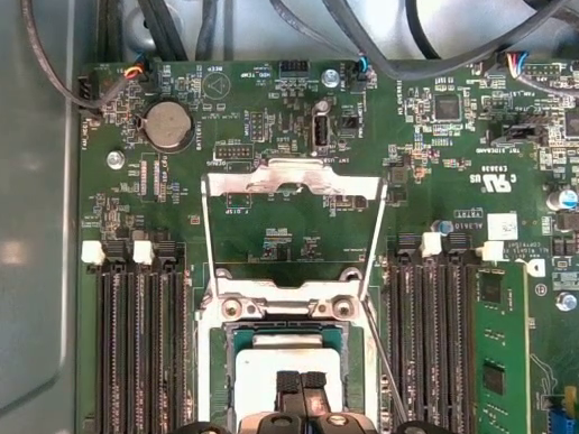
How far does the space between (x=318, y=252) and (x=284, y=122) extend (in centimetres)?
5.9

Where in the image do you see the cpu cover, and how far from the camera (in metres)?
(296, 181), 0.181 metres

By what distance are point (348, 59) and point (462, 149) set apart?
6.4cm

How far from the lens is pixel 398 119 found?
198 mm

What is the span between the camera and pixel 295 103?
19.7 cm

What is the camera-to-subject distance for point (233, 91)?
0.20 metres

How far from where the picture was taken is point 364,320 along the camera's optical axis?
0.19m

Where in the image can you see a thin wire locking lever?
(386,363)

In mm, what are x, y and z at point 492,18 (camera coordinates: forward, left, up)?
(215, -97, 95)

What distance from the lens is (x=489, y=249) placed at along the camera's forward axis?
0.575ft

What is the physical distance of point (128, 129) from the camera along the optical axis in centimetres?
19.4

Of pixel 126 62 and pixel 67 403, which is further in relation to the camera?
pixel 126 62

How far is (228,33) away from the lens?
0.700 ft

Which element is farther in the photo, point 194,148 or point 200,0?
point 200,0

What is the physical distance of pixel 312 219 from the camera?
194mm

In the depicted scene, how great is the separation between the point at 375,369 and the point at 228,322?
6.5 cm

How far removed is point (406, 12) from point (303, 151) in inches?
3.31

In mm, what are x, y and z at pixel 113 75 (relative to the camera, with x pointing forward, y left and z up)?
(194, 78, 63)
